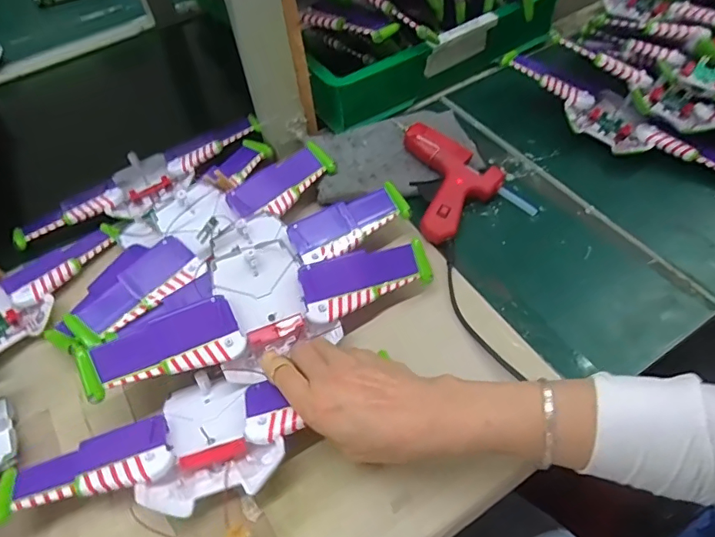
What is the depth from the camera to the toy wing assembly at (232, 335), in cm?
44.4
